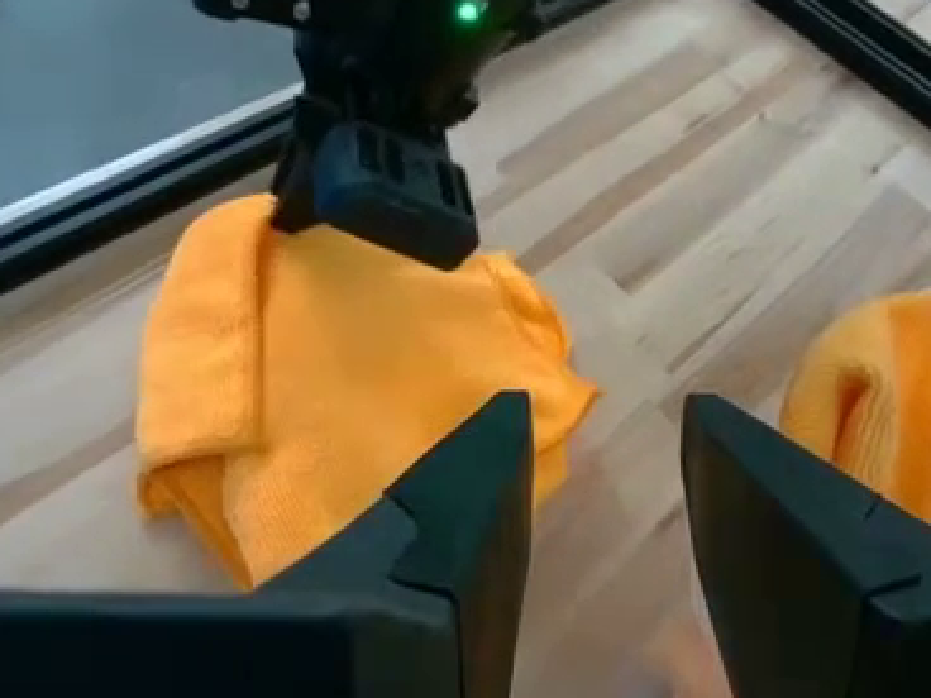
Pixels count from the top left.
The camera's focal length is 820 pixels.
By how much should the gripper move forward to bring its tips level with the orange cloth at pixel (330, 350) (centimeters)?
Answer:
It's 20.8 cm.
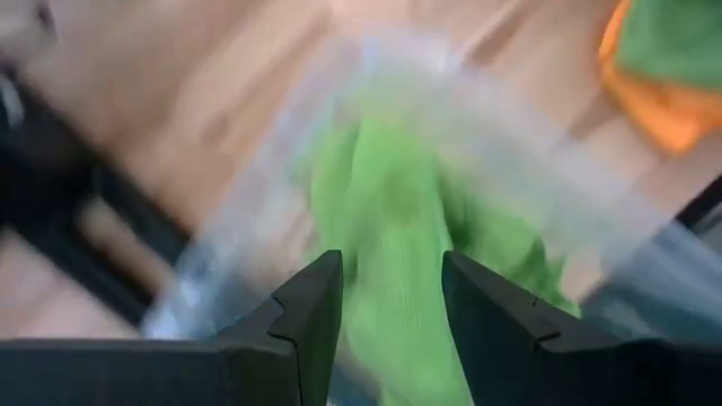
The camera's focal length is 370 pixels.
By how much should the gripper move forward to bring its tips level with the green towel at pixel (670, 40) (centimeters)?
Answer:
It's 17.5 cm.
